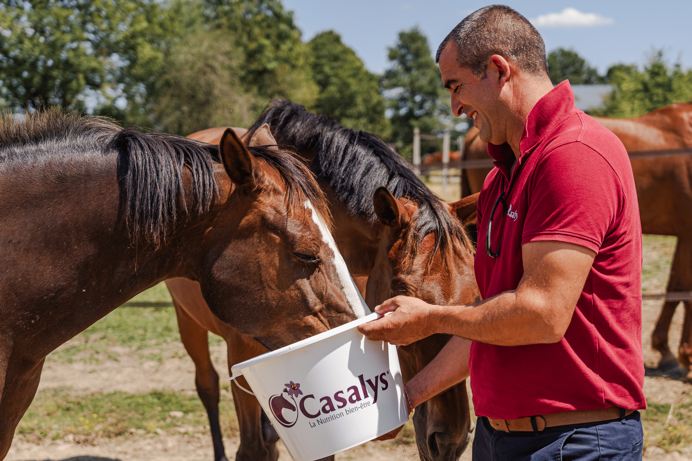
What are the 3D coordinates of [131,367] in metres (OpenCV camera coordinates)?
(-2.09, 1.33, 4.96)

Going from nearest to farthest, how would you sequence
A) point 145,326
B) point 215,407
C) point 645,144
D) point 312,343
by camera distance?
1. point 312,343
2. point 215,407
3. point 645,144
4. point 145,326

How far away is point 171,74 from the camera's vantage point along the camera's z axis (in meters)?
24.3

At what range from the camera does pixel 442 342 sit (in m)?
1.92

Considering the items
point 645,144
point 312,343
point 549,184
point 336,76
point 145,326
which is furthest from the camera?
point 336,76

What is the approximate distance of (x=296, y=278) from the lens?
1524mm

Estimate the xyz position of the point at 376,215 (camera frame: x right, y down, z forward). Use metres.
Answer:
(0.13, -0.06, 2.18)

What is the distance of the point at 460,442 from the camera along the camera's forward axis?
187 cm

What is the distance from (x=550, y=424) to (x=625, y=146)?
4.51 meters

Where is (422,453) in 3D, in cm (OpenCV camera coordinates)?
(29, 84, 192)

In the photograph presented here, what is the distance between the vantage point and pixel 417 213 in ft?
6.71

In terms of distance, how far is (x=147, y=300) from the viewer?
7.52 m

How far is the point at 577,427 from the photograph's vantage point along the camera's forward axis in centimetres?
120

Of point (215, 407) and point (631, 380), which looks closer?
point (631, 380)

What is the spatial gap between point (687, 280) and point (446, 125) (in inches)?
1745

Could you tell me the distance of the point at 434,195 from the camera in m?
2.20

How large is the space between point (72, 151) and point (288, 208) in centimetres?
64

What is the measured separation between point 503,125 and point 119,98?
24.1 meters

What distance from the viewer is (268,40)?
3140 centimetres

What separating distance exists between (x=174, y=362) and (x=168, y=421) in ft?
4.32

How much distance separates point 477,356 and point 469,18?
0.91 metres

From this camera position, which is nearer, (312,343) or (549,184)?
(549,184)
